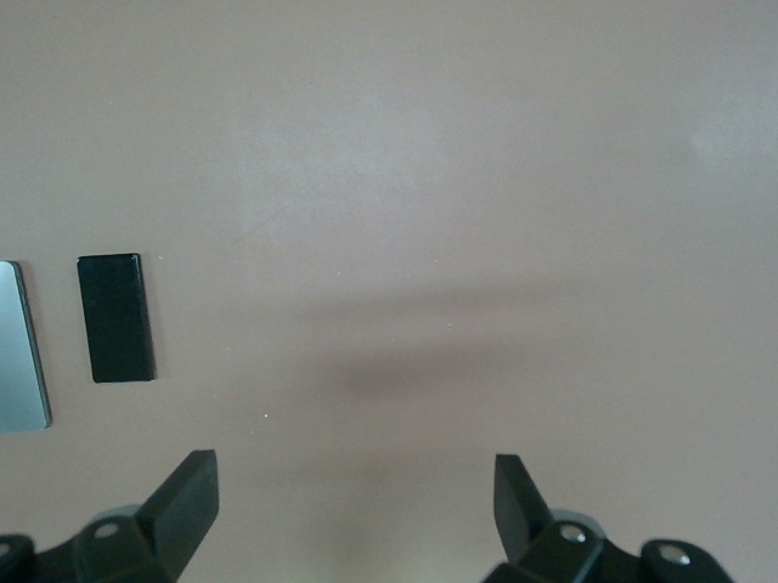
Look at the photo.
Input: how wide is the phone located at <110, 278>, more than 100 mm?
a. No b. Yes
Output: a. No
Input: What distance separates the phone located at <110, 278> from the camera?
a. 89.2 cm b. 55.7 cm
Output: b. 55.7 cm
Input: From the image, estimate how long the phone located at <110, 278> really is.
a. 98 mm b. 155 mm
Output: b. 155 mm
